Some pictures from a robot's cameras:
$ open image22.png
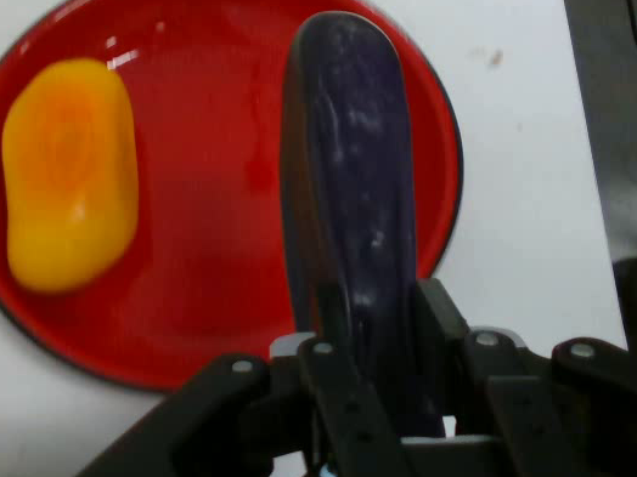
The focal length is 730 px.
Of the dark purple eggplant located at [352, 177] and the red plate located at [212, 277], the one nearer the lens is the dark purple eggplant.
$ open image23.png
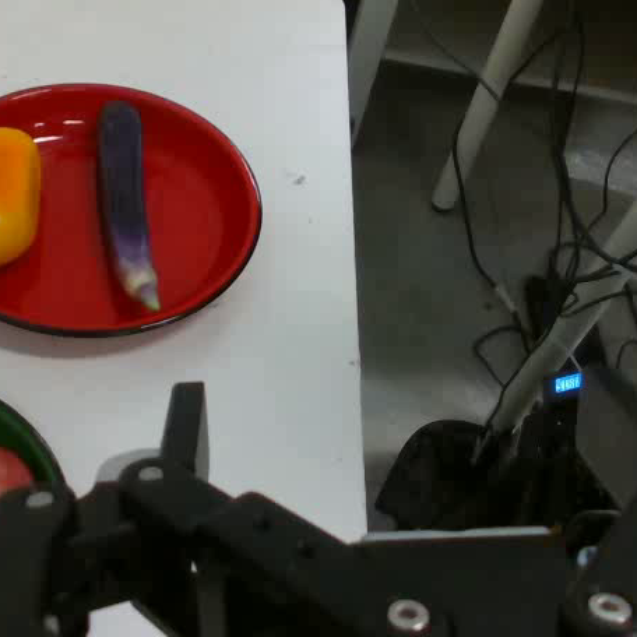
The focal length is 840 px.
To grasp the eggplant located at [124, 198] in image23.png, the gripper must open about 3.3 centimeters.
